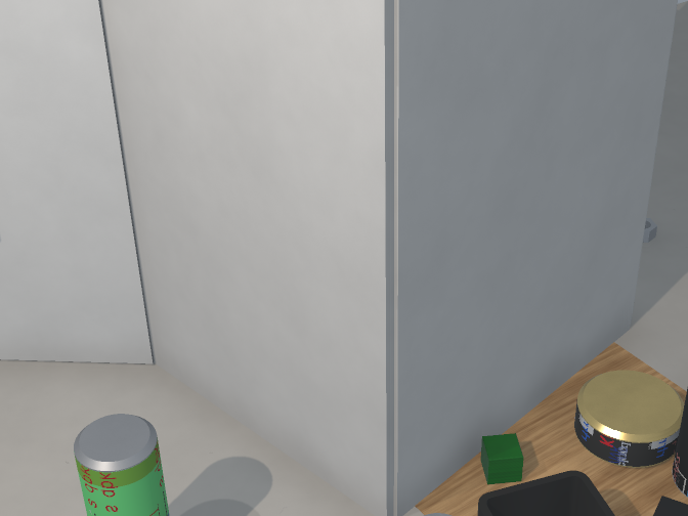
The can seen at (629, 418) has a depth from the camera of 35.6 inches.
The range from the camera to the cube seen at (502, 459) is 34.8 inches.
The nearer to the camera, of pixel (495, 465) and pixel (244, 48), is pixel (244, 48).
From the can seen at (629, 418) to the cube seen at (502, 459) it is 4.2 inches.
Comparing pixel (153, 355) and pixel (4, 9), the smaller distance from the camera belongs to pixel (4, 9).
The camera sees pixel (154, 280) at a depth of 38.0 inches.
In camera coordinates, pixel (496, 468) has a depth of 35.0 inches.
